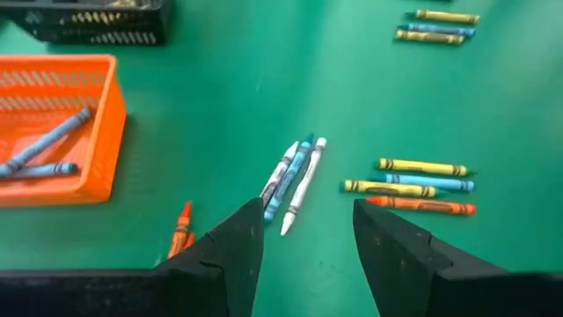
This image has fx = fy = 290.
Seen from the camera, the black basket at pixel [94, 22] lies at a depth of 26.8 centimeters.
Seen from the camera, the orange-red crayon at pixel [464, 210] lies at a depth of 23.5 centimeters.
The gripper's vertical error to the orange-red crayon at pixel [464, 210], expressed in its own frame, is 6.3 centimeters down.
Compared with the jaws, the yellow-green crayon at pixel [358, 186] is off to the right.
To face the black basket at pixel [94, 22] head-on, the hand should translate 19.1 centimeters to the left and 8.8 centimeters up.
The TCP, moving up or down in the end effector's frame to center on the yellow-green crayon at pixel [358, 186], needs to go 4.6 centimeters down.
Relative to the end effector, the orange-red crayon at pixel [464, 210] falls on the right.
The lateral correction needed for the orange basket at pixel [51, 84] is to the left.
